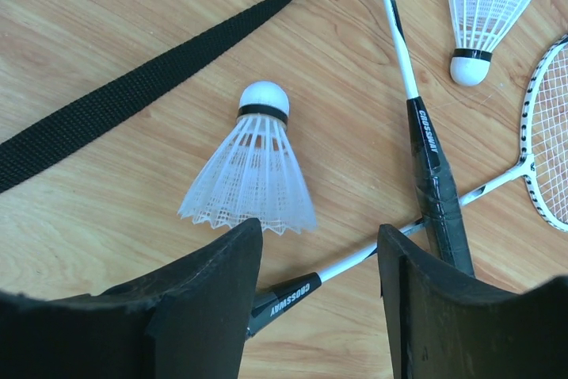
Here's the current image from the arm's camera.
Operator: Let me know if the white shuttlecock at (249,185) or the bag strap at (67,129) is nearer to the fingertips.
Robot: white shuttlecock
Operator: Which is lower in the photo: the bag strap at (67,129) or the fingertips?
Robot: the fingertips
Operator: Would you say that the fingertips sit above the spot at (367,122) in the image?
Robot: no
